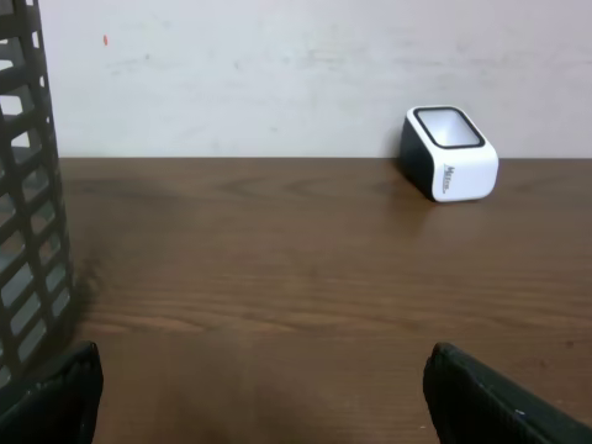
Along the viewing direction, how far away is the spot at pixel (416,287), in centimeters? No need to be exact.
I'd estimate 37 centimeters.
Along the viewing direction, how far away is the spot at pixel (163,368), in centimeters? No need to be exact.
I'd estimate 28 centimeters.
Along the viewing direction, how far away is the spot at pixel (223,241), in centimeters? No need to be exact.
I'd estimate 41 centimeters.
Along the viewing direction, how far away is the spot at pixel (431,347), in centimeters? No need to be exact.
I'd estimate 31 centimeters.
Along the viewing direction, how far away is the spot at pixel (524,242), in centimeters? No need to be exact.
I'd estimate 44 centimeters.
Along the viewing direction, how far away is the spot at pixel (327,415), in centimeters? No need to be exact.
I'd estimate 26 centimeters.
